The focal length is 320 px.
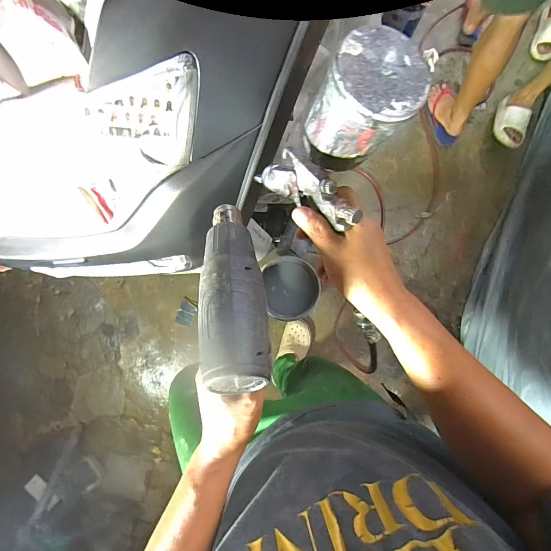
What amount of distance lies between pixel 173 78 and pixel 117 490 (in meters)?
1.598

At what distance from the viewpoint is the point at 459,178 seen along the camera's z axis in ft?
5.025

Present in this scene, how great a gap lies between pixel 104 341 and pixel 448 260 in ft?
5.075

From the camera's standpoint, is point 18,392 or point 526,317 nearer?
point 526,317

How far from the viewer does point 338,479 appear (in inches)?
11.64

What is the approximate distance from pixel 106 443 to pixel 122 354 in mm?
378

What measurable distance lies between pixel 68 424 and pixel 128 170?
1316 mm

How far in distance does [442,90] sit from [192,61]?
1504 mm

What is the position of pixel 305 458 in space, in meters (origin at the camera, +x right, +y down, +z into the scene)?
(0.031, 0.190, 0.333)

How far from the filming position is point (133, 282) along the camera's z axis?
134.3cm

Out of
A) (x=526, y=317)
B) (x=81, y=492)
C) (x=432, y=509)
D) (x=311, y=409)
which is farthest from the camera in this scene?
(x=81, y=492)

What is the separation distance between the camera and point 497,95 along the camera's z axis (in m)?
1.504

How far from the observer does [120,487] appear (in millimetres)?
1366

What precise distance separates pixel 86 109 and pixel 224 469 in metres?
0.463

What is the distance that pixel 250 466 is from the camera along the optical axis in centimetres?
37.9

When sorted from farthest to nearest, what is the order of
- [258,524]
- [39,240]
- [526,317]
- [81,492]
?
[81,492]
[526,317]
[39,240]
[258,524]

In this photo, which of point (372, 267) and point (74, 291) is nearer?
point (372, 267)

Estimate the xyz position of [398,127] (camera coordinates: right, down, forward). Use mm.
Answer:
(579, -699, 1511)

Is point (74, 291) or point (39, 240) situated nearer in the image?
point (39, 240)

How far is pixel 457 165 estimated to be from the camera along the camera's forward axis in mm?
1525

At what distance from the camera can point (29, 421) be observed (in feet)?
4.380

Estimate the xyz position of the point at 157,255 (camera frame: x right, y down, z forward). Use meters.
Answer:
(-0.253, -0.042, 0.684)

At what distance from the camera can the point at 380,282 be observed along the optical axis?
30.7 centimetres
